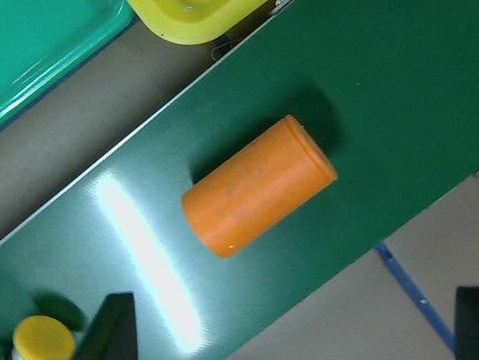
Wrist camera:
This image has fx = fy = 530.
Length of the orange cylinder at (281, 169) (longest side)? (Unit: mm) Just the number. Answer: 86
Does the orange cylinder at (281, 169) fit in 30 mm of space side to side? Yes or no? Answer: No
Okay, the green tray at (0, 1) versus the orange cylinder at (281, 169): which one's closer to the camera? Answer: orange cylinder
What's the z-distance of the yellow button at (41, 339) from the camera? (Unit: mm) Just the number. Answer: 328
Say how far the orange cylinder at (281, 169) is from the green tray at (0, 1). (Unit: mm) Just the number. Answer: 235
